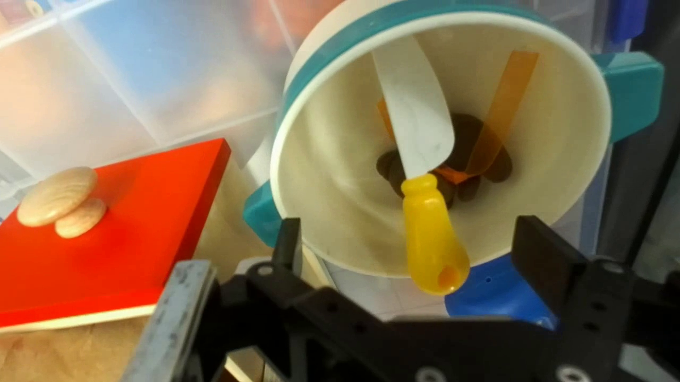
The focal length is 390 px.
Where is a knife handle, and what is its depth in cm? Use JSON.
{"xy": [435, 250], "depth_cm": 16.9}
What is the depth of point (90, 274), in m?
0.15
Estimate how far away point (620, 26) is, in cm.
17.3
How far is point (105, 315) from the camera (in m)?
0.14
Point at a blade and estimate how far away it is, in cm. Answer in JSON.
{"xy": [411, 89], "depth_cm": 15.7}
